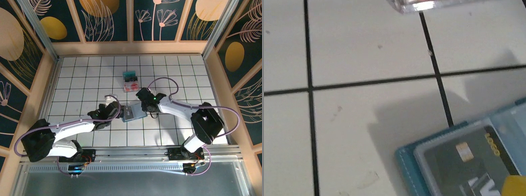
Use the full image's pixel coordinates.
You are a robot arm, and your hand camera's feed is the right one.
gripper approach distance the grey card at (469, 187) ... 5.4 centimeters
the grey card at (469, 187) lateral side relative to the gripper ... right
